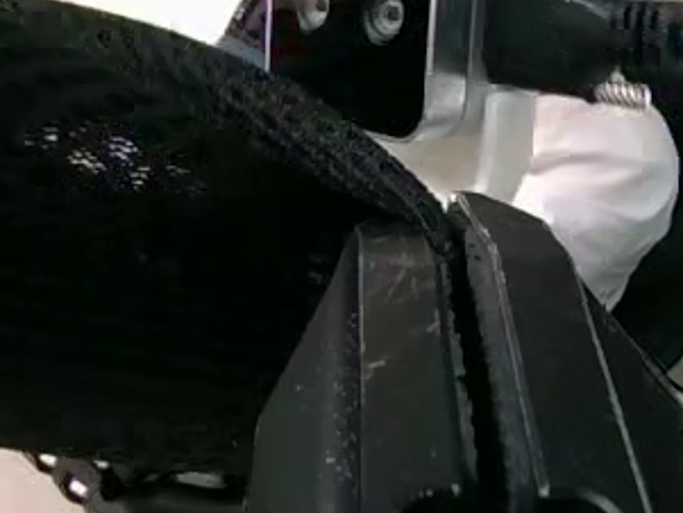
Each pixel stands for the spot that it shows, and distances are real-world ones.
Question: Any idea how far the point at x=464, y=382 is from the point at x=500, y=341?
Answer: 0.5cm

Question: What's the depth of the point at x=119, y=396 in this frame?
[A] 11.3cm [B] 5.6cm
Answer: [A] 11.3cm

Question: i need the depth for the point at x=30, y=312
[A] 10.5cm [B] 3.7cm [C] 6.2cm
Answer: [A] 10.5cm

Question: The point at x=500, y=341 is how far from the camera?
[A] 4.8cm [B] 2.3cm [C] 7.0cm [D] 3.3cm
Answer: [C] 7.0cm

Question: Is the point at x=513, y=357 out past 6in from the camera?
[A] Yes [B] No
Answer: [B] No

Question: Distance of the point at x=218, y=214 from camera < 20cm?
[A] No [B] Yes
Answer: [B] Yes

